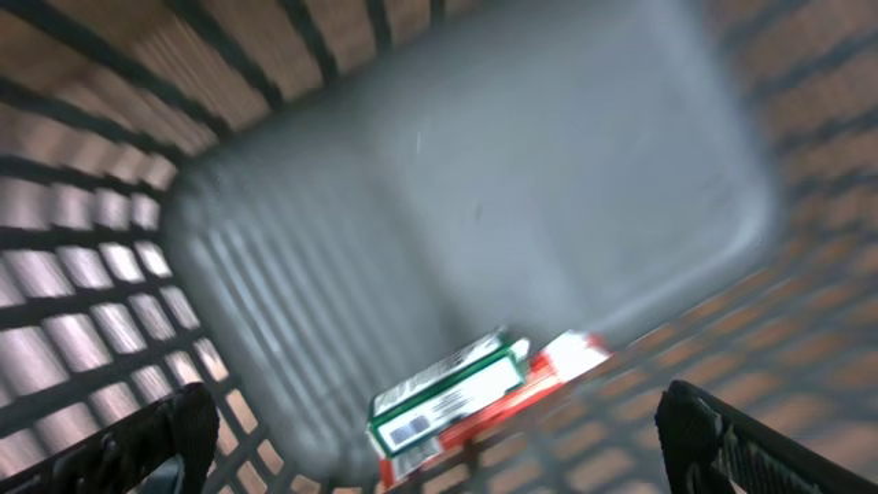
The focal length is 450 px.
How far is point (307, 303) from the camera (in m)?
0.282
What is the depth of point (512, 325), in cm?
28.5
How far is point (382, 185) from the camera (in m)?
0.281
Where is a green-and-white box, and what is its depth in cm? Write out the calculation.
Position in the image: (473, 376)
Opposite edges: (433, 364), (463, 418)
Apparent span = sqrt((463 - 433)^2 + (418 - 364)^2) = 62 px
Actual span: about 3.7 cm
Distance from the camera = focal length * actual span / apparent span = 450 * 3.7 / 62 = 26.9 cm
